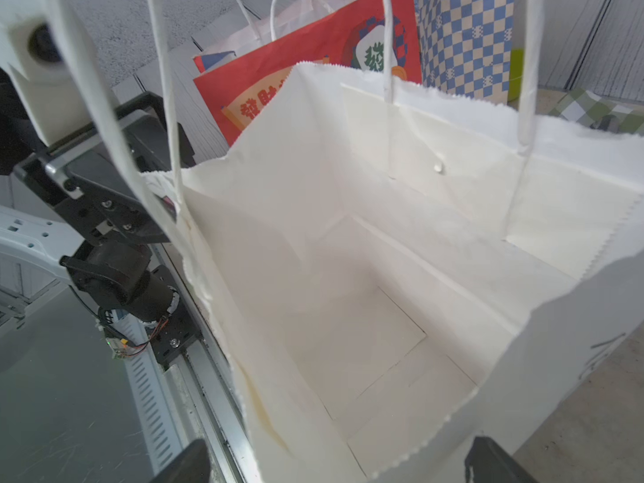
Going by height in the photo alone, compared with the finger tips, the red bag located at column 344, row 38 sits higher.
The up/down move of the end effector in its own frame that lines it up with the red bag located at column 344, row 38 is 6 in up.
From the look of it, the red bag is 10 in from the camera.
